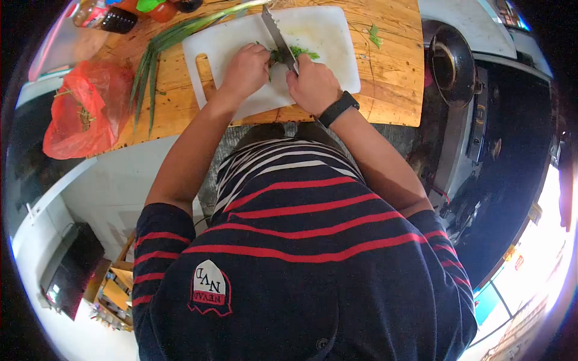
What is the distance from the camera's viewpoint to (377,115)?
461 mm

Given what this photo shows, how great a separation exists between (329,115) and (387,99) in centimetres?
30.9

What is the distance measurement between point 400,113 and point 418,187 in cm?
30.6

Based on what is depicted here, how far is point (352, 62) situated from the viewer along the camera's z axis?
0.36 metres

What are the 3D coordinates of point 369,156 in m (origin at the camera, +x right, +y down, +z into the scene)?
(0.125, -0.044, 0.272)

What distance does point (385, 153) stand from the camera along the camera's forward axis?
273 mm

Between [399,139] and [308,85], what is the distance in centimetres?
158.5

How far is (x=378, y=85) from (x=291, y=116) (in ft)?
0.86

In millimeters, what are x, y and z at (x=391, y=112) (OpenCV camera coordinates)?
(300, -213, 460)

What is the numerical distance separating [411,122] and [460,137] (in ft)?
3.24

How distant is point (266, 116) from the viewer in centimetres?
41.8

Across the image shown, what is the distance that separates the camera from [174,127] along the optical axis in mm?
394

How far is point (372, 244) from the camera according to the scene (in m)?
0.17

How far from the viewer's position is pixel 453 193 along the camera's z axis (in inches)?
40.46

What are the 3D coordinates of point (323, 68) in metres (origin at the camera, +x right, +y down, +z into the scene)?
(0.054, -0.189, 0.255)

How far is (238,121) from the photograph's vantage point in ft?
1.36

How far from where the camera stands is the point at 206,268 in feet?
0.46
